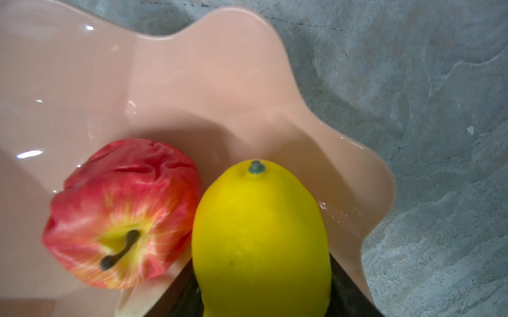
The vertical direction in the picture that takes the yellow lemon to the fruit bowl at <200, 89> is up.
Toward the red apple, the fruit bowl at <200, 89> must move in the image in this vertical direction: down.
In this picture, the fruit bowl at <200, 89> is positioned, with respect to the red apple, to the right.
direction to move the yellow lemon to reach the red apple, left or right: left
